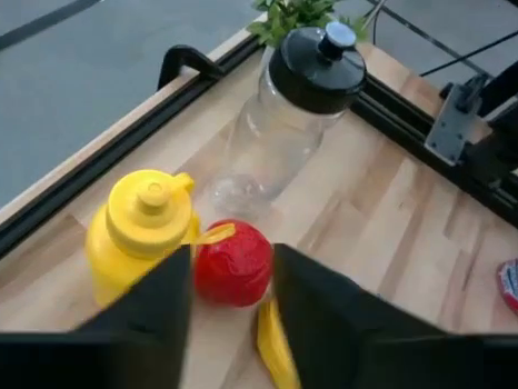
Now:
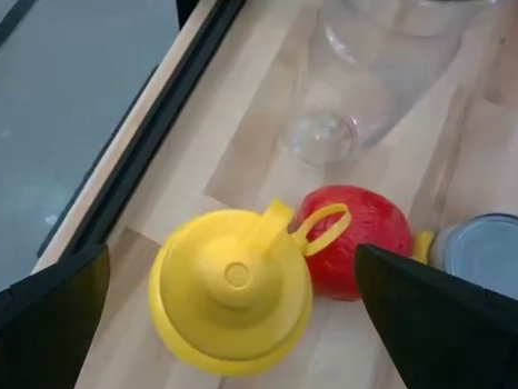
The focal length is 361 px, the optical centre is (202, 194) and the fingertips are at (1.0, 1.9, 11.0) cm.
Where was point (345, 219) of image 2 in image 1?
[232, 229]
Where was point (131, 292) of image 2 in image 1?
[57, 264]
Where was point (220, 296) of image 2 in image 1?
[144, 197]
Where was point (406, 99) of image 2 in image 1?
[287, 171]
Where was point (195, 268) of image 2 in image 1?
[130, 192]
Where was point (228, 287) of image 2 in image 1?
[149, 193]
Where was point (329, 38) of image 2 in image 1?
[247, 119]
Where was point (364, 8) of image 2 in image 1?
[265, 104]
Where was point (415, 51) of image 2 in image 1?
[291, 137]
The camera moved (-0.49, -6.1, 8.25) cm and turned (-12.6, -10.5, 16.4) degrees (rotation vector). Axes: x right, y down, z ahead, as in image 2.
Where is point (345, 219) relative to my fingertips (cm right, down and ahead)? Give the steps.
In image 1: (232, 229)
Lens distortion: small
With the camera's turn undone = (232, 229) rotated by (12.6, 10.5, -16.4) degrees = (298, 130)
Parallax in y = 130 − 219 = -89 px
Pixels from centre = 130 − 194 = -64 px
Depth = (focal length × move down − pixels from centre × move ahead) ÷ parallax = (361 × (-6.1) − (-64) × 8.25) ÷ (-89) = (-2202.1 − (-528)) ÷ (-89) = -1674.1 ÷ (-89) = 18.8 cm
Right of the camera = (x − centre x) × depth ÷ focal length = (345 − 202) × 18.8 ÷ 361 = 7.4 cm
Down from the camera = (y − centre y) × depth ÷ focal length = (219 − 194) × 18.8 ÷ 361 = 1.3 cm
From the fingertips = (right, down, depth) − fingertips = (7.4, 1.3, 18.8) − (1.0, 1.9, 11.0) = (6.4, -0.6, 7.8) cm
Would closing now pinch that exact spot? no
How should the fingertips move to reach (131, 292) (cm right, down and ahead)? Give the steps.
In image 1: (57, 264)
Lens distortion: small
With the camera's turn undone = (57, 264) rotated by (12.6, 10.5, -16.4) degrees = (144, 209)
Parallax in y = 209 − 292 = -83 px
Pixels from centre = 209 − 194 = 15 px
Depth = (focal length × move down − pixels from centre × move ahead) ÷ parallax = (361 × (-6.1) − 15 × 8.25) ÷ (-83) = (-2202.1 − 123.75) ÷ (-83) = -2325.85 ÷ (-83) = 28.0 cm
Right of the camera = (x − centre x) × depth ÷ focal length = (131 − 202) × 28.0 ÷ 361 = -5.5 cm
Down from the camera = (y − centre y) × depth ÷ focal length = (292 − 194) × 28.0 ÷ 361 = 7.6 cm
From the fingertips = (right, down, depth) − fingertips = (-5.5, 7.6, 28.0) − (1.0, 1.9, 11.0) = (-6.5, 5.7, 17.0) cm
Would closing now pinch that exact spot? no
